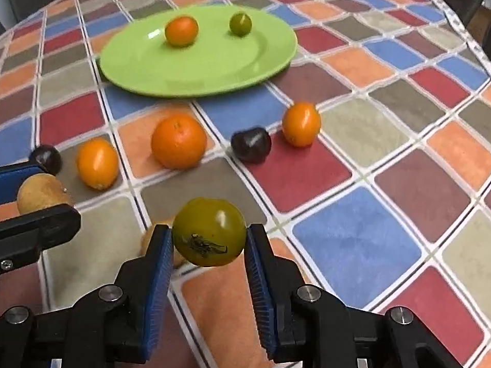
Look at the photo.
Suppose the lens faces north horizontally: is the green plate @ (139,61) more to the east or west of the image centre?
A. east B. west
B.
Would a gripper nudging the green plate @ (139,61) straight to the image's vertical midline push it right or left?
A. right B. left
A.
